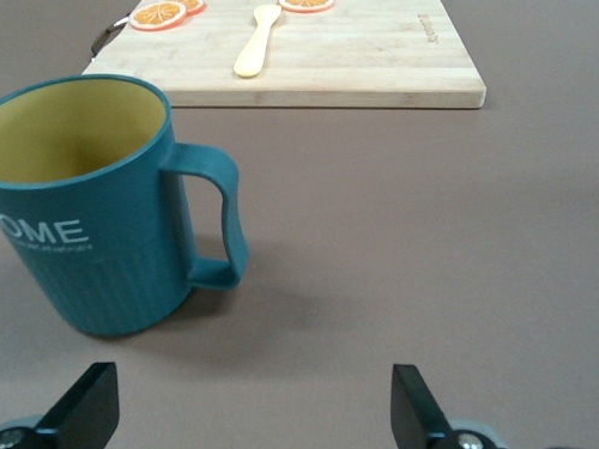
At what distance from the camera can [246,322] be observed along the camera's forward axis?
0.228 m

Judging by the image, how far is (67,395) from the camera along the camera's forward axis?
0.127 metres

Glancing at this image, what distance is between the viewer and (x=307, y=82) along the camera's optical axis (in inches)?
14.43

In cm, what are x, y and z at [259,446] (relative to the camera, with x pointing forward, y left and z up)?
(18.5, 1.6, -8.8)

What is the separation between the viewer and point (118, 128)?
0.734 feet

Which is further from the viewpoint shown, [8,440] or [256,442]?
[256,442]

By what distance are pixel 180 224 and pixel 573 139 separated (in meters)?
0.287

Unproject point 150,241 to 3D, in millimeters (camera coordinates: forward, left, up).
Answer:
(193, 63, -7)

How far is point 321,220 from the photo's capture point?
10.94 inches

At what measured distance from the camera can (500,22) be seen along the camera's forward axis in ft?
1.601

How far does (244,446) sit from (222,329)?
57mm

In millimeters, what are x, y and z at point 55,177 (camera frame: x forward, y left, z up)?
(227, 122, 23)

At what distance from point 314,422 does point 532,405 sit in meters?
0.091

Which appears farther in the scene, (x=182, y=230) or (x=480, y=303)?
(x=480, y=303)

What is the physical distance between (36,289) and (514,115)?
0.347 m

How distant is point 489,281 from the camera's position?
0.244m

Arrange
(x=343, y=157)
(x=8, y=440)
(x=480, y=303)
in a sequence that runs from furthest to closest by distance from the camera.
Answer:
1. (x=343, y=157)
2. (x=480, y=303)
3. (x=8, y=440)

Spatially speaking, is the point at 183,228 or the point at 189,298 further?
the point at 189,298

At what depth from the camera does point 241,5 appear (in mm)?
489

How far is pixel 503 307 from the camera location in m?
0.233

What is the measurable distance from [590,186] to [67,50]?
0.473 meters

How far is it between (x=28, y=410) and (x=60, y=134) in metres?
0.126

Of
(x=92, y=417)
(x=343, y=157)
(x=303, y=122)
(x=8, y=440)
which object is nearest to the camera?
(x=8, y=440)
